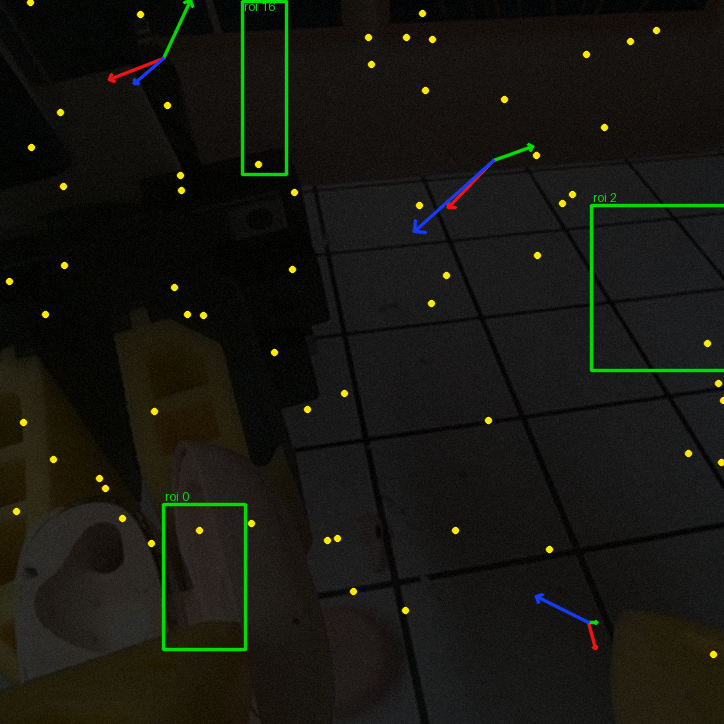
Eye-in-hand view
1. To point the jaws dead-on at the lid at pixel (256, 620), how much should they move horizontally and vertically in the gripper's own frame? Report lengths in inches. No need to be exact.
Left 1 inch; up 0 inches.
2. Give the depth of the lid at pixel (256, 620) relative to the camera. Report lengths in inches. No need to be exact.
Approx. 4 inches.
